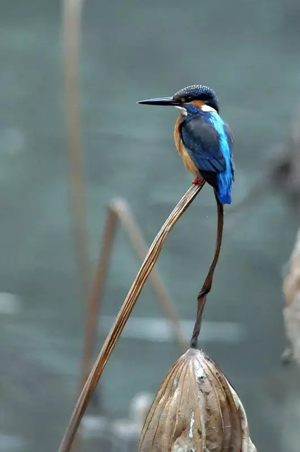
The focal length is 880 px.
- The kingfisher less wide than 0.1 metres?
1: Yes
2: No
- 1: Yes
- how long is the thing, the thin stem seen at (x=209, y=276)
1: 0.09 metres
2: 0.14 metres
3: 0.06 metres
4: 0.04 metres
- 2: 0.14 metres
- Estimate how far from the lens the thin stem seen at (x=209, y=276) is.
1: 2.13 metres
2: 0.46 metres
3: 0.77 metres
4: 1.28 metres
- 3: 0.77 metres
